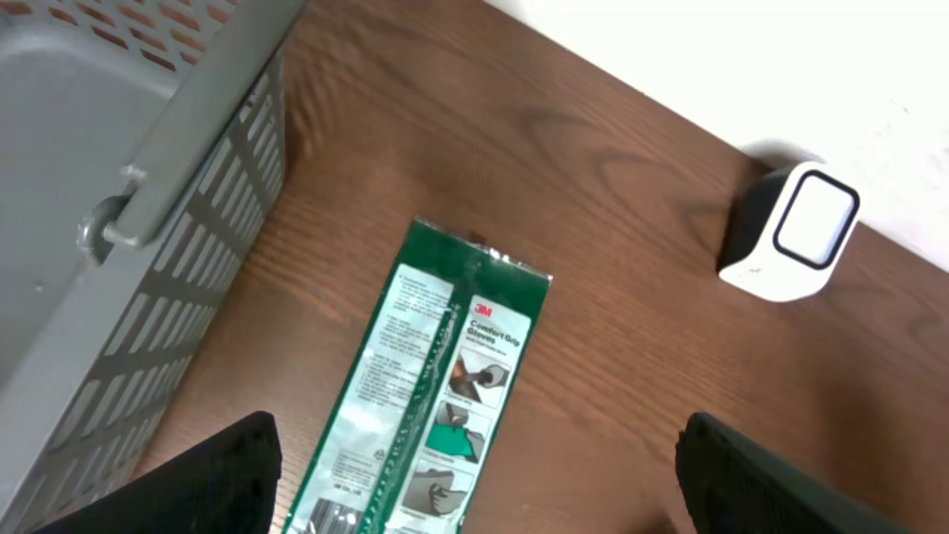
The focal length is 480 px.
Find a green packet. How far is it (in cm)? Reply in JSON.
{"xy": [409, 432], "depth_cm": 39.5}
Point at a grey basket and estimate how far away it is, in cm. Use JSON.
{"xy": [104, 338], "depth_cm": 15.6}
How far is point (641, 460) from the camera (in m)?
0.457
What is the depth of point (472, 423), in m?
0.409
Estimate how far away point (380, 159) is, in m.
0.440
